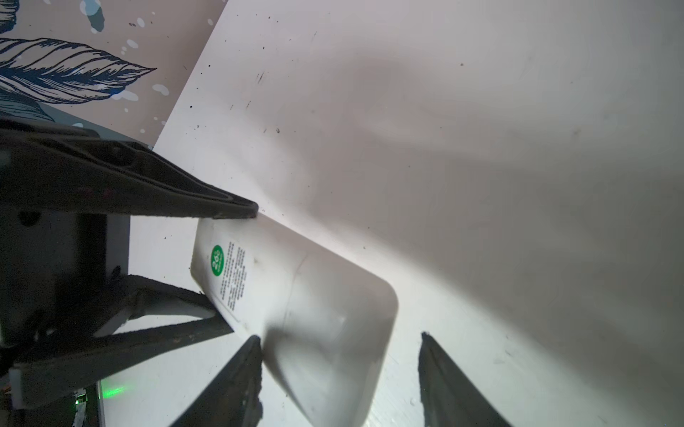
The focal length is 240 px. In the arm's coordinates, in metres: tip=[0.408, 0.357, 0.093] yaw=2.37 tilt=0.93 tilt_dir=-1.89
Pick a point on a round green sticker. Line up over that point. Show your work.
Round green sticker: at (217, 254)
Where the gripper would land: (338, 346)
Gap right in the picture ≈ -0.062 m
Gap up in the picture ≈ 0.037 m
Picture right, in the arm's axes = (cos(yaw), sin(yaw)) = (cos(2.37), sin(2.37)) = (-0.717, 0.697)
Picture up, in the arm's axes = (-sin(yaw), cos(yaw)) = (-0.697, -0.717)
Move = gap right × picture right + gap up × picture up = -0.062 × (-0.717, 0.697) + 0.037 × (-0.697, -0.717) = (0.019, -0.070) m
New position = tip + move = (0.408, 0.357) + (0.019, -0.070) = (0.427, 0.287) m
Distance to move = √(0.019² + (-0.070)²) = 0.073 m
Already lined up (within 0.02 m)? 0.073 ≥ 0.02, so no
